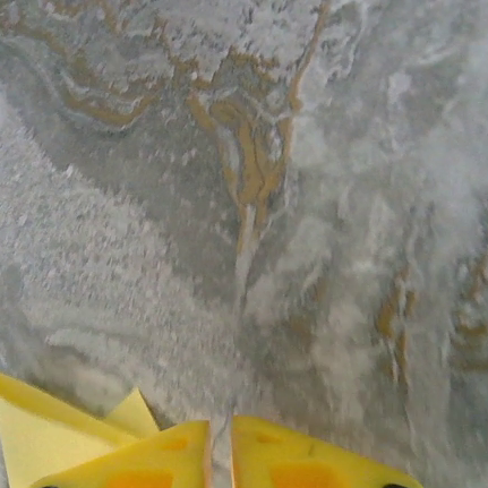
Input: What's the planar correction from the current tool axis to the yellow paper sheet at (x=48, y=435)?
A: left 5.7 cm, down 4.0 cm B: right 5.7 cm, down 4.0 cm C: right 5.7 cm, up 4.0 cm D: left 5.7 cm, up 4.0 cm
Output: A
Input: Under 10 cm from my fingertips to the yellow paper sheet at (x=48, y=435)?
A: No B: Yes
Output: B
